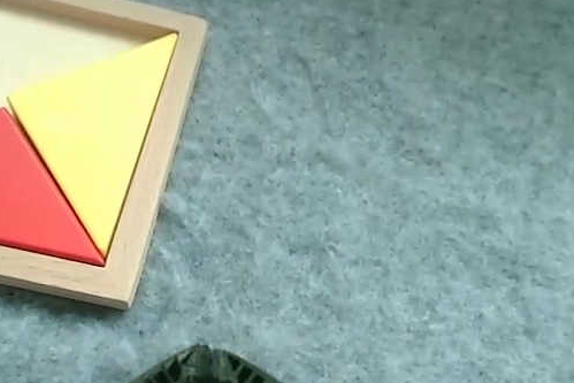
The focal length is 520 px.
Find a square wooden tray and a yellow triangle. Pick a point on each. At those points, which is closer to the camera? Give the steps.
Square wooden tray: pixel (59, 25), depth ≈ 20.3 cm
Yellow triangle: pixel (86, 117), depth ≈ 18.1 cm
Compare the depths: 18.1 < 20.3
Answer: yellow triangle
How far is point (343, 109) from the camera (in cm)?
21.1
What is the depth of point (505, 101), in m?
0.226
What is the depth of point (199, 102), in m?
0.203
